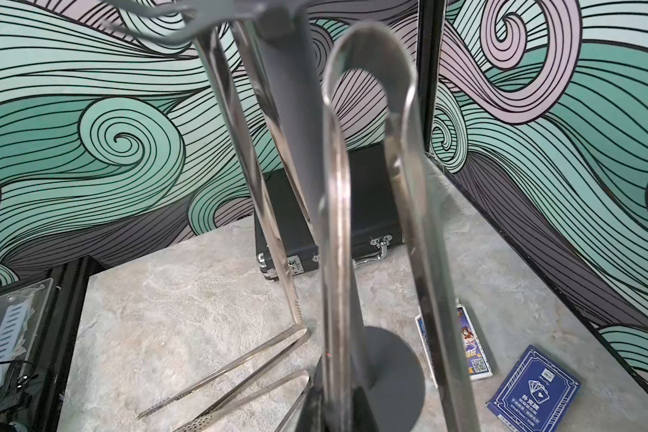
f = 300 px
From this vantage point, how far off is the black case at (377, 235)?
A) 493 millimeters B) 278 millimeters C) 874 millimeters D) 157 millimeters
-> A
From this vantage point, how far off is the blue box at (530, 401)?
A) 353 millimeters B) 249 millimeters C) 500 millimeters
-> A
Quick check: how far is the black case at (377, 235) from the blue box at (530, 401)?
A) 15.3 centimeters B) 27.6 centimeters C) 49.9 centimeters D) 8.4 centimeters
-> B
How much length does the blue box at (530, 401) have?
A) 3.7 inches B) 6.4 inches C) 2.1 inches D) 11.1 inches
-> A
